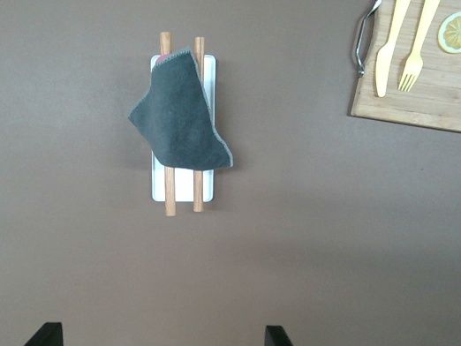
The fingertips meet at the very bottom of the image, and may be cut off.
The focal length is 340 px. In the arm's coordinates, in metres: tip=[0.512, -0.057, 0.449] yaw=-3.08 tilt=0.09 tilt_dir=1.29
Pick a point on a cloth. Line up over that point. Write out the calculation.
Cloth: pixel (178, 112)
Where the gripper would land: (188, 208)
Gap right in the image ≈ -0.007 m
Gap up in the image ≈ 0.149 m
Image right, in the arm's axes = (cos(yaw), sin(yaw)) = (cos(-3.08), sin(-3.08)) = (-0.998, -0.062)
Image up, in the arm's axes = (-sin(yaw), cos(yaw)) = (0.062, -0.998)
Move = gap right × image right + gap up × image up = -0.007 × (-0.998, -0.062) + 0.149 × (0.062, -0.998) = (0.016, -0.148) m
New position = tip + move = (0.512, -0.057) + (0.016, -0.148) = (0.528, -0.205) m
Length of the move = √(0.016² + (-0.148)²) = 0.149 m
Lined up before the move (within 0.02 m)? 0.149 ≥ 0.02, so no
